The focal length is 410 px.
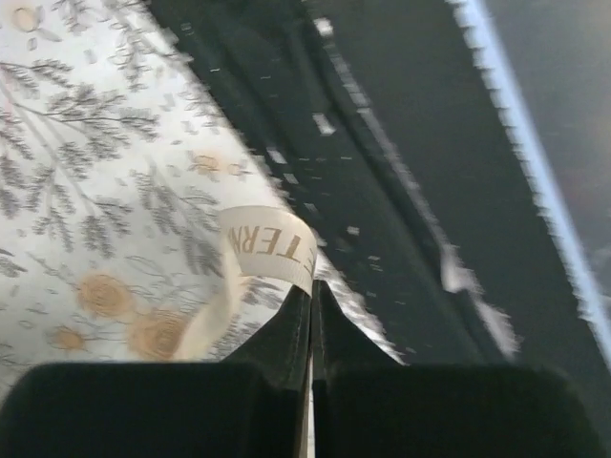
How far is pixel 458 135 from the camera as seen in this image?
0.209 metres

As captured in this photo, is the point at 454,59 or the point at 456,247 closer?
the point at 454,59

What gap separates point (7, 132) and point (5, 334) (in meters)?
0.116

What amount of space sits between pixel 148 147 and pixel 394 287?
154 millimetres

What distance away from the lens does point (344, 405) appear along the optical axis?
0.036m

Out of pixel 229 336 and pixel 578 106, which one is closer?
pixel 578 106

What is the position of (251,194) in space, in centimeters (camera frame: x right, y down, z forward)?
(-2.8, -1.8, 21.4)

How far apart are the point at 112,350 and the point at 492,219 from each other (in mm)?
234

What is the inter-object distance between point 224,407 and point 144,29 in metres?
0.193

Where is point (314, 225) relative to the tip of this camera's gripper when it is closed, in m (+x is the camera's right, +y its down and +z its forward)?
(0.002, -0.022, 0.074)

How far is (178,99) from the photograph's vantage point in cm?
19.5

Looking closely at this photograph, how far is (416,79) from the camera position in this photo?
0.197 metres

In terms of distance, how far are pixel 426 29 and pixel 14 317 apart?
263mm

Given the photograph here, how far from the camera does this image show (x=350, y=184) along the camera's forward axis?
21.6cm

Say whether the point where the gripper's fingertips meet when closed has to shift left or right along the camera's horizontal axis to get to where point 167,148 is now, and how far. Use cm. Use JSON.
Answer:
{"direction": "left", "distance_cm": 7.0}

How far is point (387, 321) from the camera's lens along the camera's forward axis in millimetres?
250

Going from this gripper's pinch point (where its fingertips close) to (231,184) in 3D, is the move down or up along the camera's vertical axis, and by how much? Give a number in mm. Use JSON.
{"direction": "up", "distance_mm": 43}

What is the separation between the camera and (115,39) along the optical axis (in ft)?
0.602

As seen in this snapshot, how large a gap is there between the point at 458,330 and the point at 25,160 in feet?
0.849

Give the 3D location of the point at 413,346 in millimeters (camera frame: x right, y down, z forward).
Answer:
(70, 76, 260)

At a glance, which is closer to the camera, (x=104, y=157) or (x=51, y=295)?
(x=104, y=157)

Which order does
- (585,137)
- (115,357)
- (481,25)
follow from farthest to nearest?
(115,357) > (585,137) > (481,25)

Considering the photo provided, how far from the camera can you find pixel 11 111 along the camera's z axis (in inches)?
7.54

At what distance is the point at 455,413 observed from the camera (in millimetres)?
30

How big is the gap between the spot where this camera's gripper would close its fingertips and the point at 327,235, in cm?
7.9

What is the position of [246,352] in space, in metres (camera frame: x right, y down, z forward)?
(-0.012, 0.025, 0.084)

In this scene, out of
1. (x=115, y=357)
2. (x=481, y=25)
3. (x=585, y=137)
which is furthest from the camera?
(x=115, y=357)
